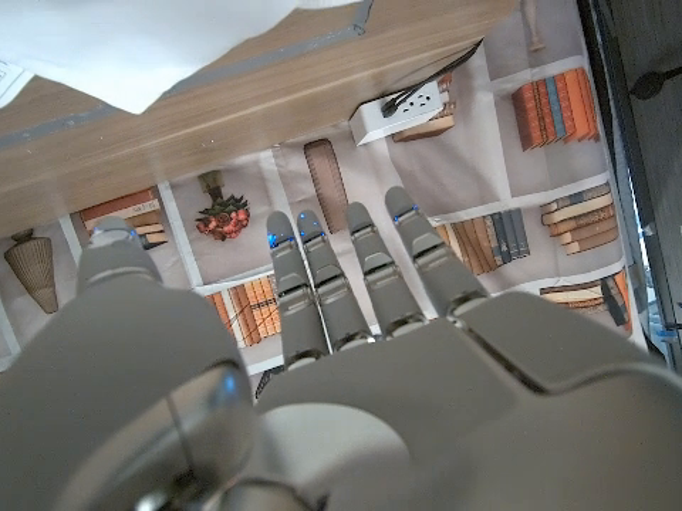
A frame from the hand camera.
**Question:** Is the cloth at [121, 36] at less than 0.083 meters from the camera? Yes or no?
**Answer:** No

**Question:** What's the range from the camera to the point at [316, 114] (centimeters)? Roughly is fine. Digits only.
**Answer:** 49

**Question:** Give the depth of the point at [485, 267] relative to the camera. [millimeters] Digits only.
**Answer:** 642

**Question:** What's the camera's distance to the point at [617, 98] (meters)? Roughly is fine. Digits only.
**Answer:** 1.50

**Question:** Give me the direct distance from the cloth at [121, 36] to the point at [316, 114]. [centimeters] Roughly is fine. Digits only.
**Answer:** 34

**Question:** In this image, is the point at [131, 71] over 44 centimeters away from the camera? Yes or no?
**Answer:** No

